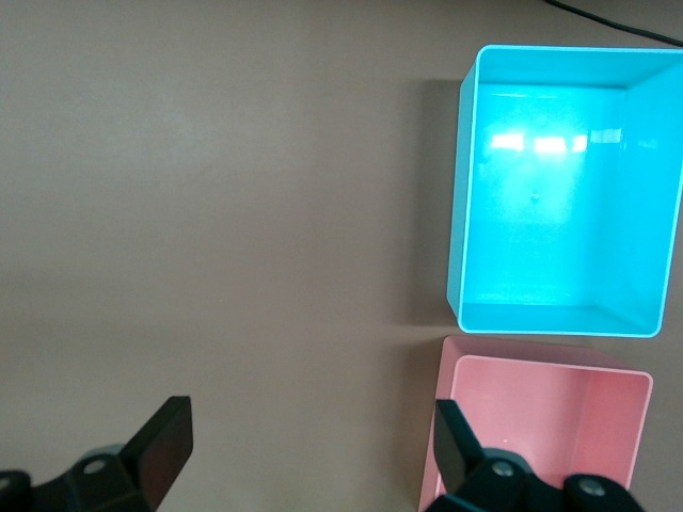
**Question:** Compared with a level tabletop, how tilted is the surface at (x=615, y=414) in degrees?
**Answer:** 85 degrees

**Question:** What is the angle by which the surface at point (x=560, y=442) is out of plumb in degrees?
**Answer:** 89 degrees

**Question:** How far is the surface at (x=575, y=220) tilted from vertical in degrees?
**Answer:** 90 degrees

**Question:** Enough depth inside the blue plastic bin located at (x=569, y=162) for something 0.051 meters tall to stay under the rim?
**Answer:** yep

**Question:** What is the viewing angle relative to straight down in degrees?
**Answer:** 8 degrees

